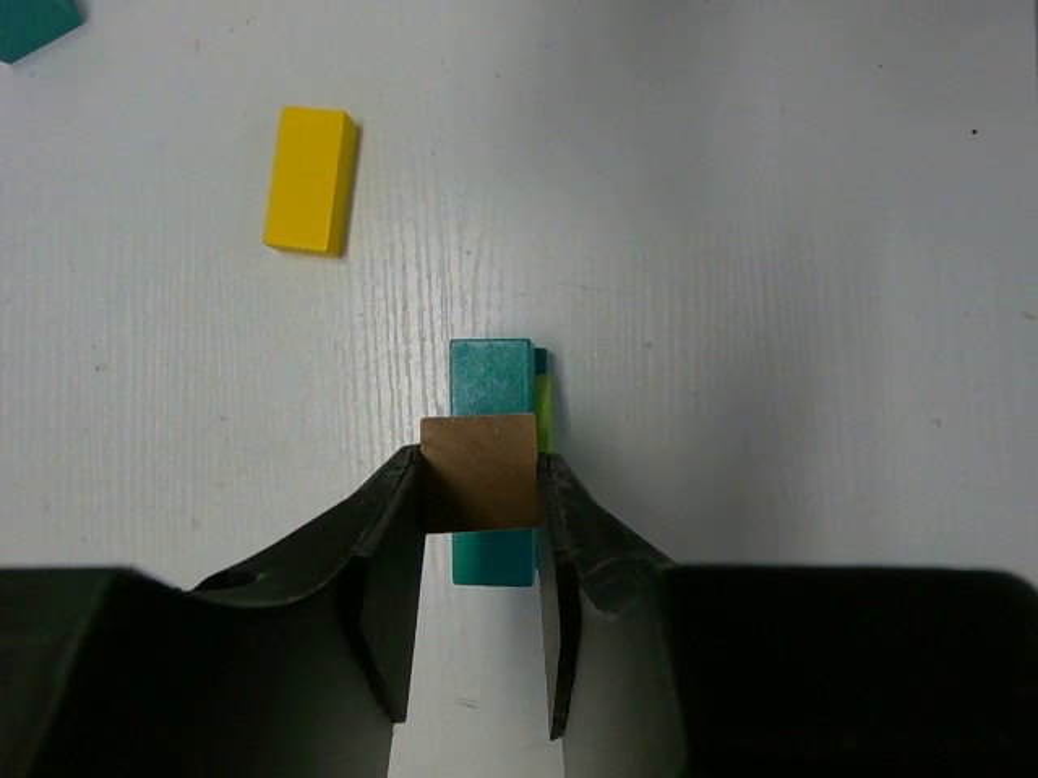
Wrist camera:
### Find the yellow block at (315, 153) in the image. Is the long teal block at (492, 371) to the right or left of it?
Right.

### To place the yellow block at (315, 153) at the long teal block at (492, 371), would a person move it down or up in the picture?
Down.

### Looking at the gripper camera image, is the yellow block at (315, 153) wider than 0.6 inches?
Yes.

